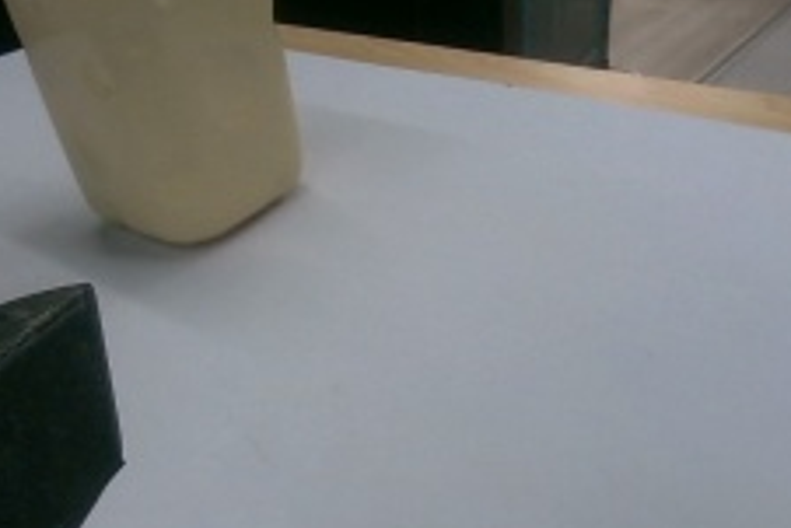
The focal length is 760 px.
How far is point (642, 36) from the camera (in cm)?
267.8
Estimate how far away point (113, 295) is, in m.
0.311
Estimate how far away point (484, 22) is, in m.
1.598
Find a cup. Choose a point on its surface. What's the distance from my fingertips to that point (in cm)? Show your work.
Where the fingertips would meet: at (496, 372), depth ≈ 11.2 cm
Cup: at (141, 8), depth ≈ 26.8 cm
Ahead = object depth − fingertip depth = 26.8 − 11.2 = 15.6 cm
Right of the fingertips ≈ -11.3 cm
Down from the fingertips ≈ -12.0 cm
Total distance = √(ahead² + right² + down²) = √(15.6² + (-11.3)² + (-12.0)²) = 22.7 cm
